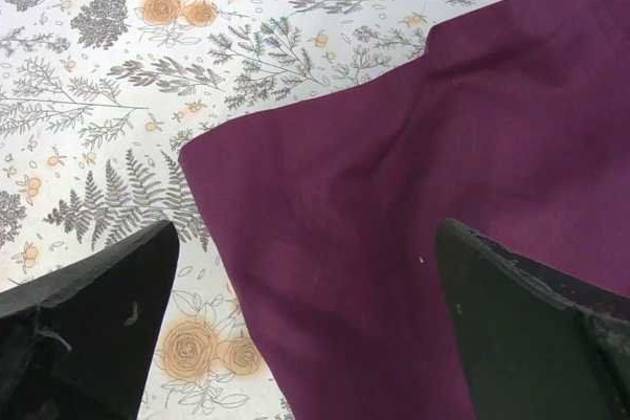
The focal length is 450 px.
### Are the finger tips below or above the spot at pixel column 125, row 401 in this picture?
Above.

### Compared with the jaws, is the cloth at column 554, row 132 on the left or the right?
Right.

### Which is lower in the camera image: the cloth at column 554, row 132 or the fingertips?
The fingertips.

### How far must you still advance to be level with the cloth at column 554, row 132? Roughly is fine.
5 inches.

